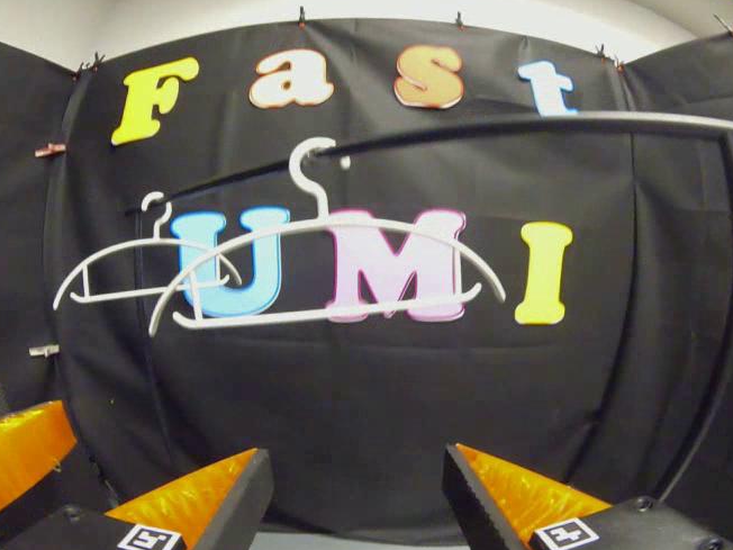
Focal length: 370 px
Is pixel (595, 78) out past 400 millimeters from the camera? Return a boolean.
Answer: true
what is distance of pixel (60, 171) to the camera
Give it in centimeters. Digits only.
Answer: 75.1
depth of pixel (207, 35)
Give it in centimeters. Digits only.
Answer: 80.8
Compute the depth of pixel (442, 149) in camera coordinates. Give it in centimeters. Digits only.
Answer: 85.9
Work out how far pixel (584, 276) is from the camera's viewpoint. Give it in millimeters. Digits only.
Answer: 854
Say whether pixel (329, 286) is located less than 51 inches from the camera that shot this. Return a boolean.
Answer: true
